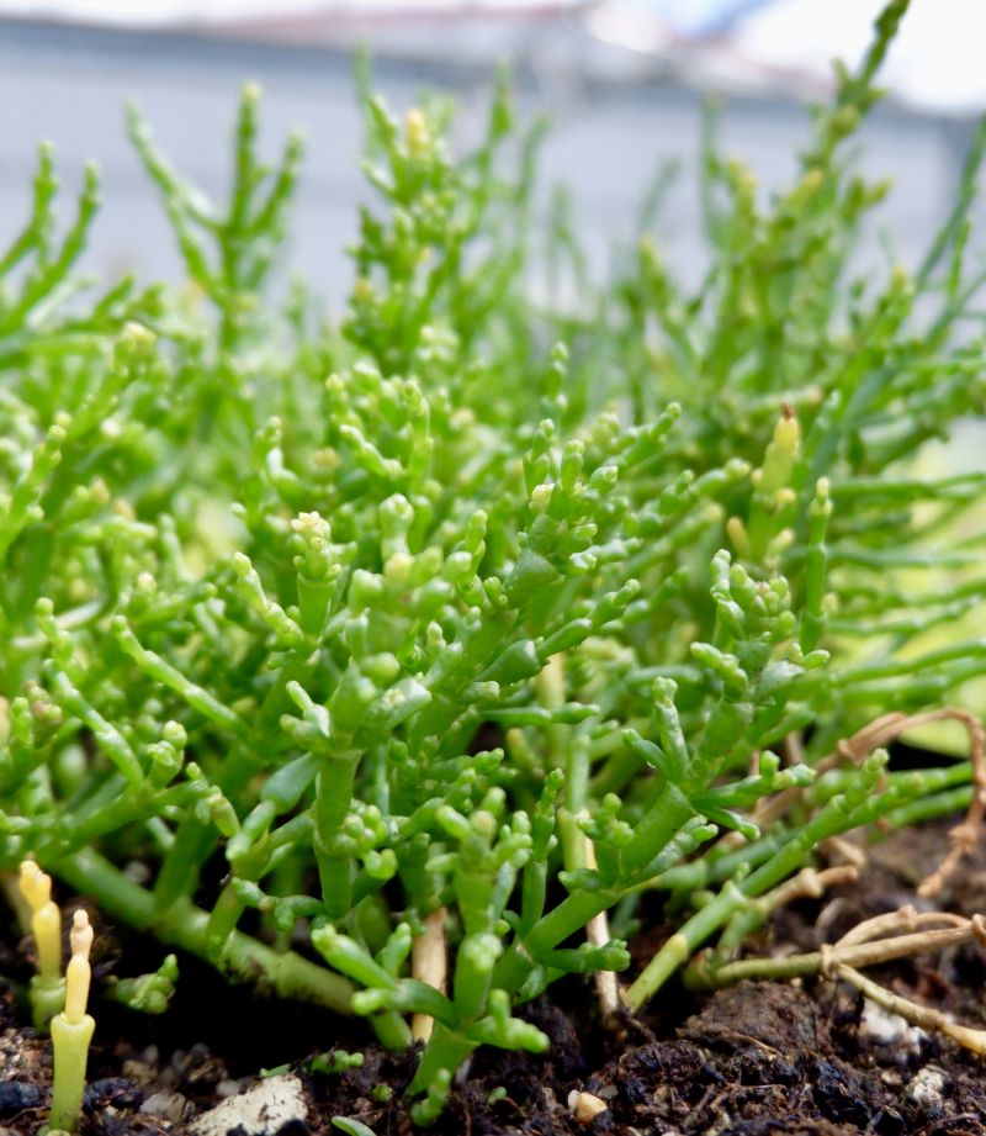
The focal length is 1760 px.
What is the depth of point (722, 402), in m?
0.269
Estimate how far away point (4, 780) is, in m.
0.205
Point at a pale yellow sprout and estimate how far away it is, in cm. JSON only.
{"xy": [43, 919], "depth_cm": 18.2}
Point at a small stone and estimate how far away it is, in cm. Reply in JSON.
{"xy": [889, 1029], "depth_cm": 21.9}
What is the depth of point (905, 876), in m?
0.261
